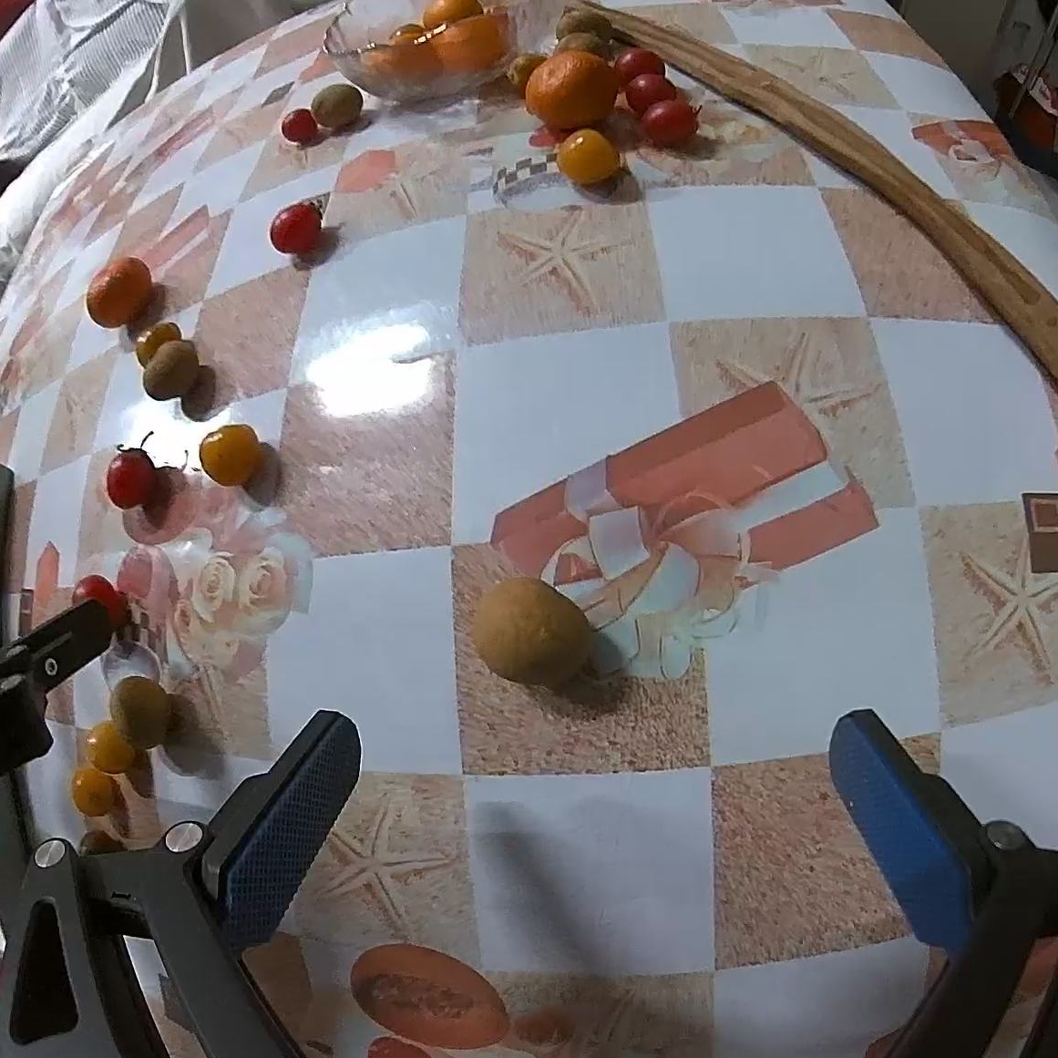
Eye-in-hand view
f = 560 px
In a mirrored, selfie-style preview of this shot, which way from the curved wooden strip at (x=924, y=207) is the brown longan at (x=531, y=631): right or left?
(1) left
(2) right
Answer: 2
Which way does the brown longan at (x=531, y=631) slide in the picture if it's pulled toward the curved wooden strip at (x=924, y=207), left or right?
(1) left
(2) right
Answer: 2
